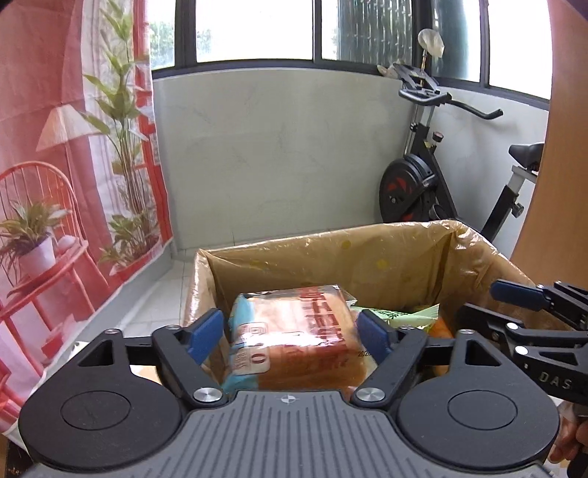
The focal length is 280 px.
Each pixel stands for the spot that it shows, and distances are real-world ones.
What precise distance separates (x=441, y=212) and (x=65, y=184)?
1334 millimetres

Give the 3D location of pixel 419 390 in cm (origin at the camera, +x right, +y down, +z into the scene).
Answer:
(3.2, 3.8, 5.7)

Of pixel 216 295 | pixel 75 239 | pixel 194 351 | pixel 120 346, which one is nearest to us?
pixel 120 346

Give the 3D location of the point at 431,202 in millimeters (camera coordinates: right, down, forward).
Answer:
(667, -178, 1208)

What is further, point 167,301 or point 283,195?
point 283,195

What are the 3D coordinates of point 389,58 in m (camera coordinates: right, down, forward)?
(0.630, -1.189, 1.452)

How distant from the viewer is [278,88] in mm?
1281

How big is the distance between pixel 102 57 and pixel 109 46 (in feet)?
0.193

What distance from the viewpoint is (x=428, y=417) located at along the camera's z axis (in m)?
0.047

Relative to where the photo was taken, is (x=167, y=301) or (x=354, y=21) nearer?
(x=167, y=301)

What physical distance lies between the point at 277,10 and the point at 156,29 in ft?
2.259

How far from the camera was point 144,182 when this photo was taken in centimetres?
103.5

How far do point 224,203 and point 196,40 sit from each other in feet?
3.193

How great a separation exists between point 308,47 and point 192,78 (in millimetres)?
694

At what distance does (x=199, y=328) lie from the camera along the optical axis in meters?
0.103

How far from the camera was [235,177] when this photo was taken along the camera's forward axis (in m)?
1.448

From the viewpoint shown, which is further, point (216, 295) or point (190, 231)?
point (190, 231)

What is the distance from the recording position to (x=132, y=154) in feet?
3.059

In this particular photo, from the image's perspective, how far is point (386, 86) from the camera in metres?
1.391

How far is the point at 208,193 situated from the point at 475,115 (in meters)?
1.481

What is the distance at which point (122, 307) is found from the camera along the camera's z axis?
3.189 ft

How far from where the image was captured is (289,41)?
1.287 m

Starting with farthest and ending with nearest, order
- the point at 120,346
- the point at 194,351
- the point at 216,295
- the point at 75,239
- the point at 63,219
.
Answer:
1. the point at 75,239
2. the point at 63,219
3. the point at 216,295
4. the point at 194,351
5. the point at 120,346
